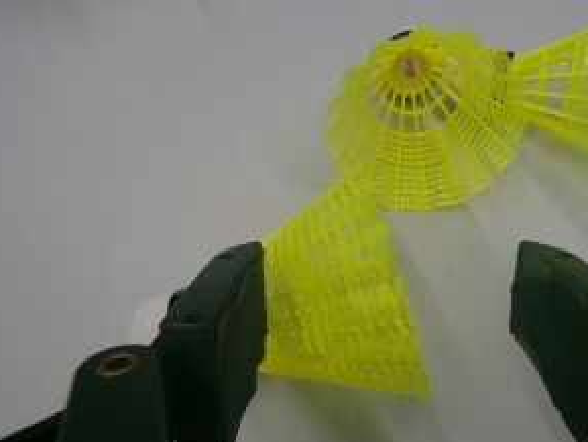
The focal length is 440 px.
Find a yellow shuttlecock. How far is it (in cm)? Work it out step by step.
Pixel: (340, 341)
Opposite edges: (345, 384), (349, 181)
Apparent span = sqrt((349 - 345)^2 + (384 - 181)^2) = 203 px
Physical span ≈ 4.5 cm
Depth = focal length * physical span / apparent span = 440 * 4.5 / 203 = 9.8 cm
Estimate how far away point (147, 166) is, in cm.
17.5
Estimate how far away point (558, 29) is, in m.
0.229
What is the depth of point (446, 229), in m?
0.164
